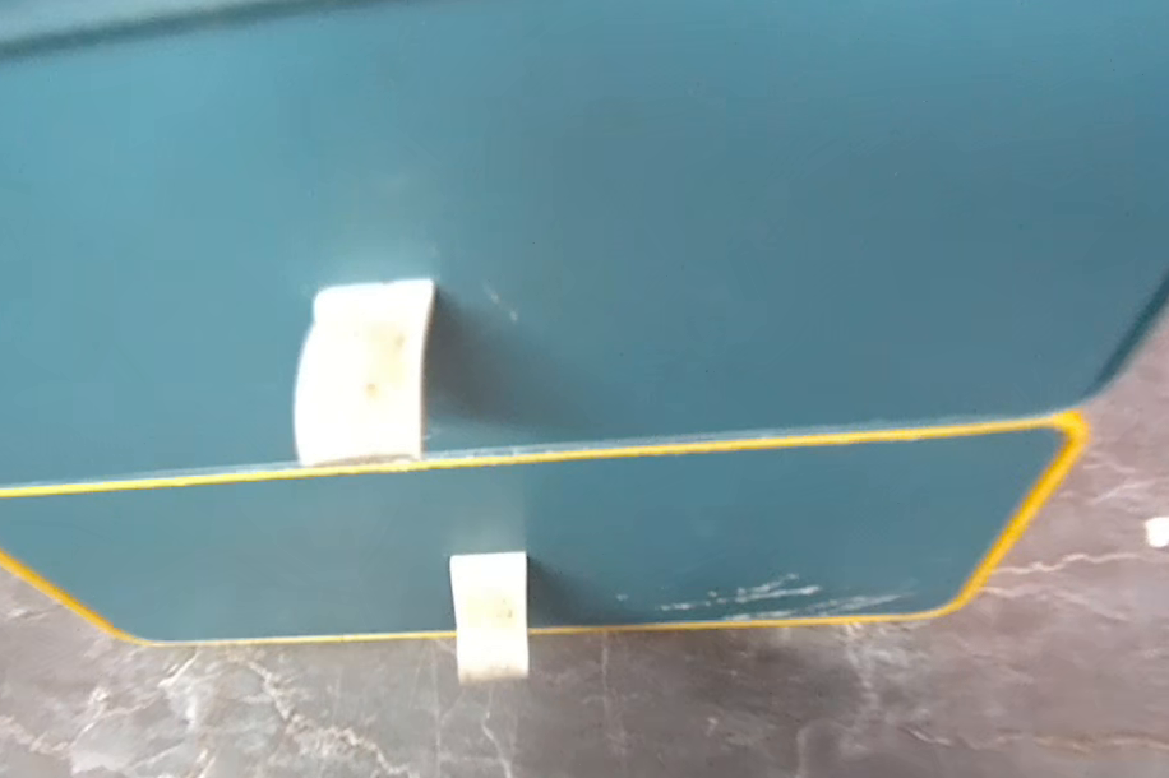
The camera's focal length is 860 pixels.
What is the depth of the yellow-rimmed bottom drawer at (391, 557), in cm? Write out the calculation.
Physical span ≈ 18.8 cm
Edge pixels: (31, 583), (1034, 513)
Span in pixels = √((1034 - 31)² + (583 - 513)²) = 1005 px
Distance = focal length × physical span / span in pixels = 860 × 18.8 / 1005 = 16.1 cm
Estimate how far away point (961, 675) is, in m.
0.175
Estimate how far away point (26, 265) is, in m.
0.096
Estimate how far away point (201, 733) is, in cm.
19.6
